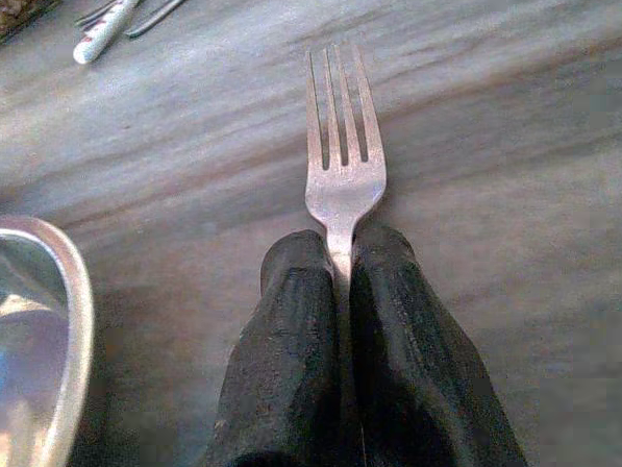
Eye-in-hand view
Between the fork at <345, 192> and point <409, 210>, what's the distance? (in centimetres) approx. 2.0 cm
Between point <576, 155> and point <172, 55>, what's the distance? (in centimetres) approx. 18.5 cm
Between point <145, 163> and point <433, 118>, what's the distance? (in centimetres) approx. 10.4 cm
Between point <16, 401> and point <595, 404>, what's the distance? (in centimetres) approx. 13.0 cm
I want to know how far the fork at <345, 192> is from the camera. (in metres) approx. 0.117 m
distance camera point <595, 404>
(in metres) approx. 0.070 m
